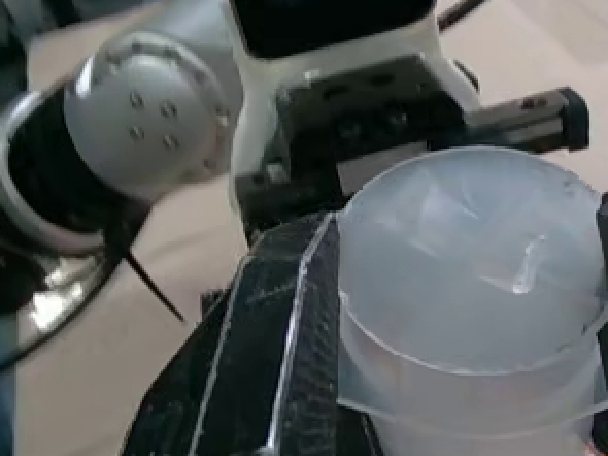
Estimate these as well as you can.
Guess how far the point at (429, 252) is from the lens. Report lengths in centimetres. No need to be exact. 11
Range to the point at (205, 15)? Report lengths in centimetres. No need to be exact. 28
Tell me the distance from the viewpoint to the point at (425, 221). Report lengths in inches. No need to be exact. 4
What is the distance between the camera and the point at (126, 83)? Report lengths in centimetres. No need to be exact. 27
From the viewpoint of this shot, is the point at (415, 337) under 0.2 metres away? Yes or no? Yes
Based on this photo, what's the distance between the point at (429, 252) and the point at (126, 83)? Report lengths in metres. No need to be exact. 0.19
